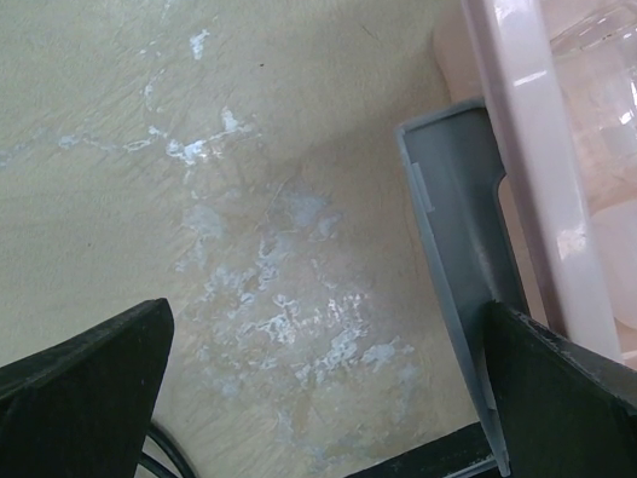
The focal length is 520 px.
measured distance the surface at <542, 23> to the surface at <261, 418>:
24.2 cm
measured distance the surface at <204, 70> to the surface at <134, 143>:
4.7 cm
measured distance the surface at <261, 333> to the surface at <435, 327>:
9.1 cm
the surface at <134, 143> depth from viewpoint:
24.9 cm
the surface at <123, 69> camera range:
24.0 cm
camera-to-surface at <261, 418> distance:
28.5 cm
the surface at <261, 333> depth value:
27.3 cm
